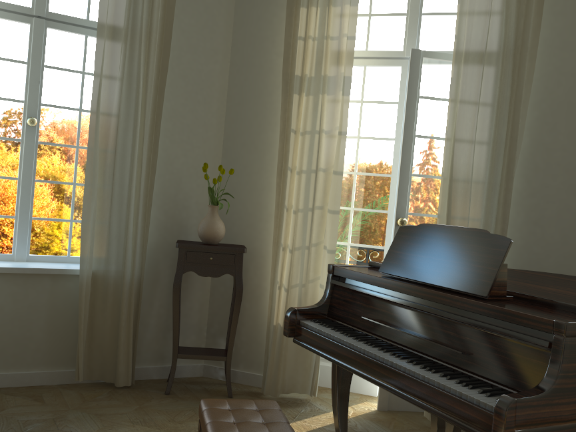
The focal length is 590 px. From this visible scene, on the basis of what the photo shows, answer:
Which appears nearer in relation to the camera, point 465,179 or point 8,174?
point 465,179

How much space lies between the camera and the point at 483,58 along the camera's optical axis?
13.3 ft

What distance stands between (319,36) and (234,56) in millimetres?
786

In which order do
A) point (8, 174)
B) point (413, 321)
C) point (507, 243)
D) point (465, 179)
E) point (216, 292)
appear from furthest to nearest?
1. point (216, 292)
2. point (8, 174)
3. point (465, 179)
4. point (413, 321)
5. point (507, 243)

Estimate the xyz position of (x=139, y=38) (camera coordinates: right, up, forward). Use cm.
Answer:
(-108, 129, 425)

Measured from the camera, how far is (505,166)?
13.1 feet

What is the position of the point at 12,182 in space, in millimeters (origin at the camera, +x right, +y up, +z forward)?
(-2068, 250, 4364)

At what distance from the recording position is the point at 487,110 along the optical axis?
13.4ft

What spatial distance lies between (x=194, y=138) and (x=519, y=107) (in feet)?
7.85

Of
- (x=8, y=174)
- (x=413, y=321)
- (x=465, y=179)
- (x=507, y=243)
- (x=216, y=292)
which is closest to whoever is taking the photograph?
(x=507, y=243)

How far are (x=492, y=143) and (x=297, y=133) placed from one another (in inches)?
54.3

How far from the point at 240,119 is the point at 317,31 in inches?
36.2

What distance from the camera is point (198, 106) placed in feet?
15.4

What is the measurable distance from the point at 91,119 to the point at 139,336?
170 cm

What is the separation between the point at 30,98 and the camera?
4.36 m

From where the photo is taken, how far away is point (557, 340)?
204 cm

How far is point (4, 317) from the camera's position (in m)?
4.10

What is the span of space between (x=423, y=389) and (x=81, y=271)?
273cm

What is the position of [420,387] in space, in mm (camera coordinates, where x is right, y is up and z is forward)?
(516, -668, 2320)

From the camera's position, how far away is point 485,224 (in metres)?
4.11

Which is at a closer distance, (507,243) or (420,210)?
(507,243)

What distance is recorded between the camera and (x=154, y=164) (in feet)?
14.3
